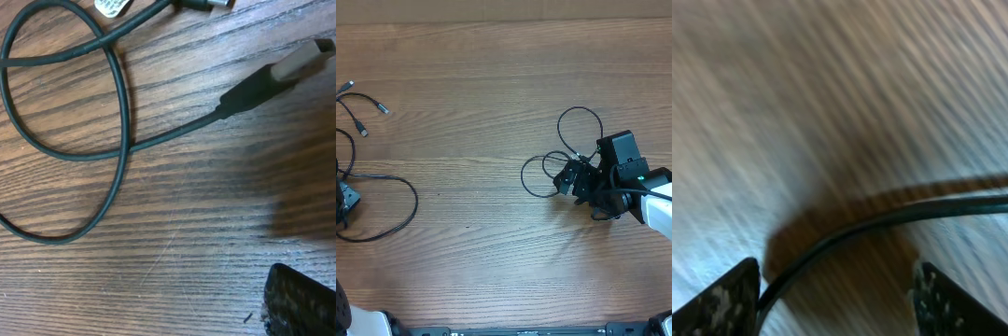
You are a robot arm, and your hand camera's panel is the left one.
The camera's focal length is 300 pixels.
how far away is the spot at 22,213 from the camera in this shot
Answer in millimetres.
158mm
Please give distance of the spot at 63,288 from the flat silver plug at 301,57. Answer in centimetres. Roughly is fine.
16cm
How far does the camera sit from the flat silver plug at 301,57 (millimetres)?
95mm
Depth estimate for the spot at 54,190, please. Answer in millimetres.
147mm
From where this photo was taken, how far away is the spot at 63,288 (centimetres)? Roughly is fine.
16cm
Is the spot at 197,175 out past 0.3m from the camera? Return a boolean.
false
